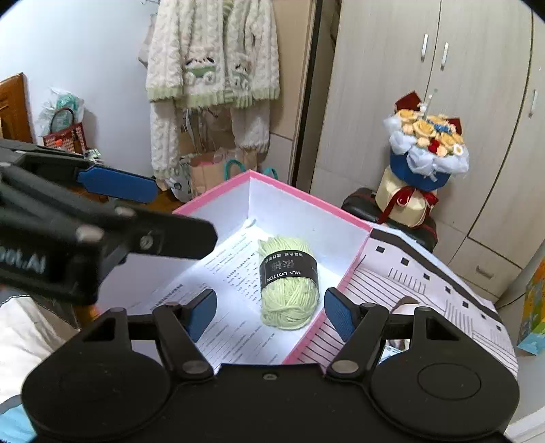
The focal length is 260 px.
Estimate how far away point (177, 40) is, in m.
0.613
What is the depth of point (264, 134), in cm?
117.8
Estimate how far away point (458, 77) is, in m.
0.524
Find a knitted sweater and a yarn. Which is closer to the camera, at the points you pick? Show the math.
Knitted sweater: at (211, 65), depth ≈ 74.2 cm
Yarn: at (289, 281), depth ≈ 28.0 cm
Depths: 28.0 < 74.2
Closer: yarn
